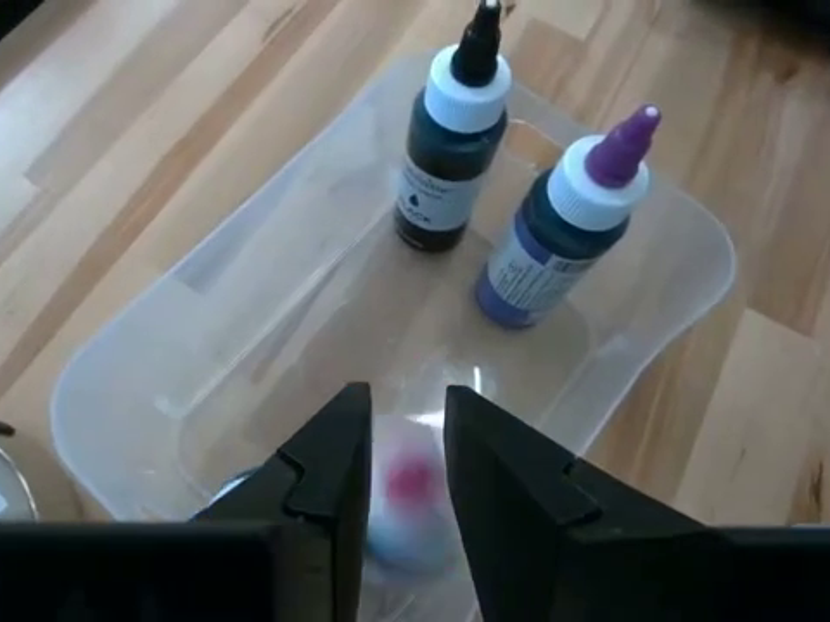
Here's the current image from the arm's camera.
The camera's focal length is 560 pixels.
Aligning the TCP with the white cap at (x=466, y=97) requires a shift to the right.
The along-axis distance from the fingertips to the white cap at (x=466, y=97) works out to 0.102m.
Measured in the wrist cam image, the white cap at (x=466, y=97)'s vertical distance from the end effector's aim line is 0.061m up.
